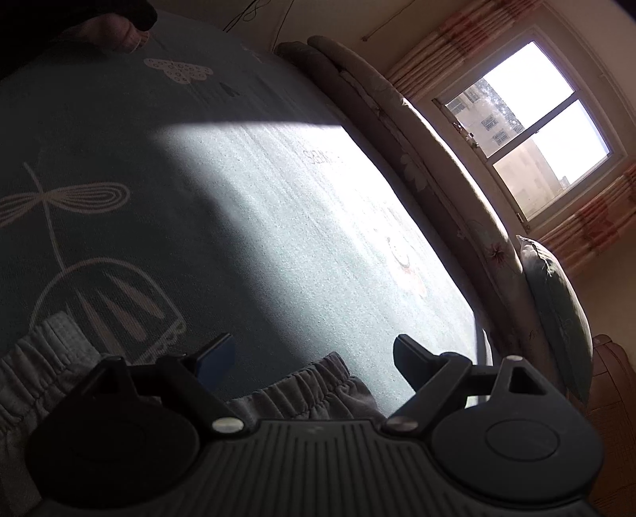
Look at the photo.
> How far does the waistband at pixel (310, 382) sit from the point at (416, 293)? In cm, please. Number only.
32.7
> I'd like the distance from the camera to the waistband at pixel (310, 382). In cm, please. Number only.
17.6
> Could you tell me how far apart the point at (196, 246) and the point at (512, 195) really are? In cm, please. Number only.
260.7
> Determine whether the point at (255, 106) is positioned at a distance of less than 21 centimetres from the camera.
No.
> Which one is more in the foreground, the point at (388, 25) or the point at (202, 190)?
point at (202, 190)
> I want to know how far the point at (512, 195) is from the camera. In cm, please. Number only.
204.4
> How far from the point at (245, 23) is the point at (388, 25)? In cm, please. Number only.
130.2
